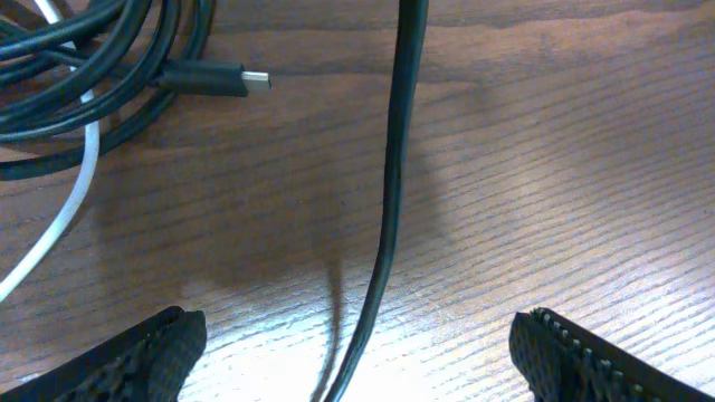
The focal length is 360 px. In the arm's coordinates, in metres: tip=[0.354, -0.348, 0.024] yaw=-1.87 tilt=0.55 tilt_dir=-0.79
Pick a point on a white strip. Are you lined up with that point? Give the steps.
White strip: at (60, 222)
Going straight down, the gripper lands at: (332, 301)
Error right in the image: about -0.078 m
Error up in the image: about 0.027 m
Image right, in the arm's axes = (cos(yaw), sin(yaw)) = (cos(-1.87), sin(-1.87)) = (-0.295, -0.956)
Image up, in the arm's axes = (-sin(yaw), cos(yaw)) = (0.956, -0.295)
Move = error right * image right + error up * image up = -0.078 * (-0.295, -0.956) + 0.027 * (0.956, -0.295) = (0.049, 0.067) m
New position = tip + move = (0.354, -0.348) + (0.049, 0.067) = (0.403, -0.281) m
Distance to move = sqrt(0.049^2 + 0.067^2) = 0.083 m
Lined up (within 0.02 m)? 0.083 >= 0.02, so no
